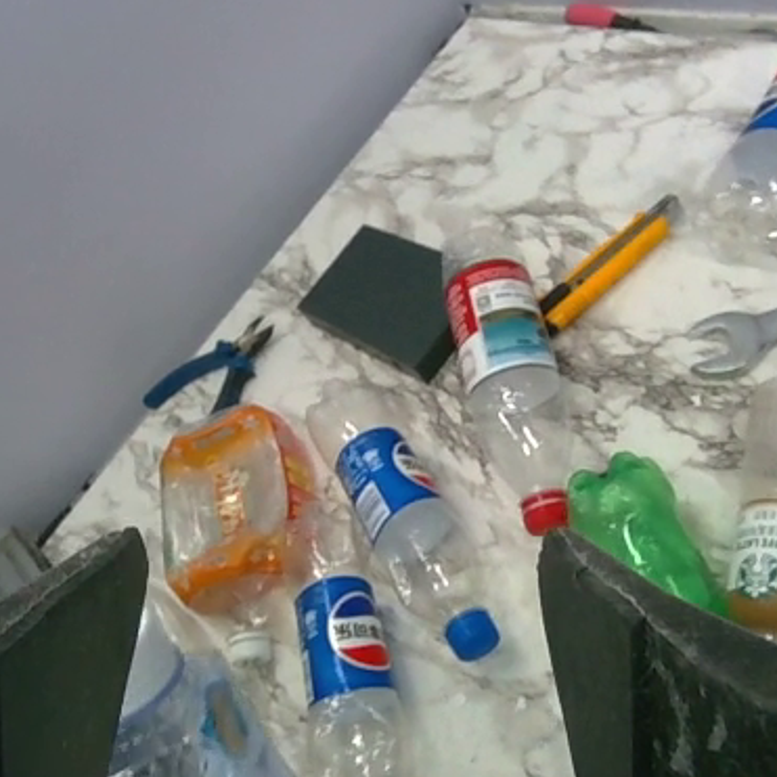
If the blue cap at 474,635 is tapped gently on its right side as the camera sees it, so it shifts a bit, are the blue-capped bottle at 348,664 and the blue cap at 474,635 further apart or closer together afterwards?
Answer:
closer together
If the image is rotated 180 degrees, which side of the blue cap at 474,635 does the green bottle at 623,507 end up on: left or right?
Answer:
left
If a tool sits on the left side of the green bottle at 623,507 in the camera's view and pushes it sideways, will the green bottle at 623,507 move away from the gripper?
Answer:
yes
